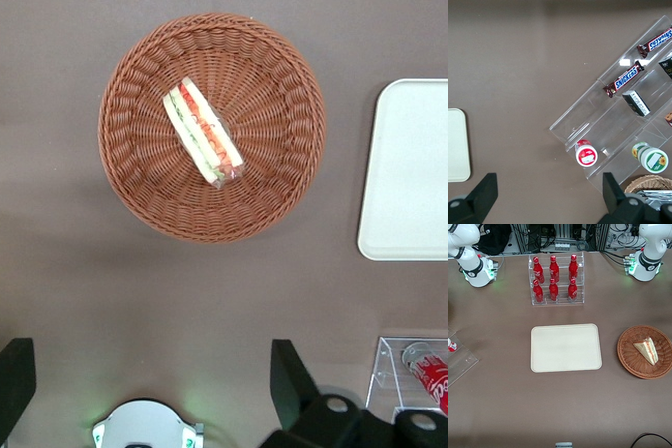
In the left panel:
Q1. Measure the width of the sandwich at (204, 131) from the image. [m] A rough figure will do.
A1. Around 0.05 m across.

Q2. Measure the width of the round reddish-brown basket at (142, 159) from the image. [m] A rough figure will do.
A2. Around 0.29 m across.

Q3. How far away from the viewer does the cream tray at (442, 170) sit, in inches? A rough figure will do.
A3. It's about 23 in away.

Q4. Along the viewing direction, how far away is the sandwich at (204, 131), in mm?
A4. It's about 477 mm away.

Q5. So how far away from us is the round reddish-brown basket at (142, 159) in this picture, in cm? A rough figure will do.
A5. The round reddish-brown basket at (142, 159) sits about 57 cm away.

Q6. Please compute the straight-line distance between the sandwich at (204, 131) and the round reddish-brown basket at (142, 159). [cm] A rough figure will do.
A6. It comes to 13 cm.

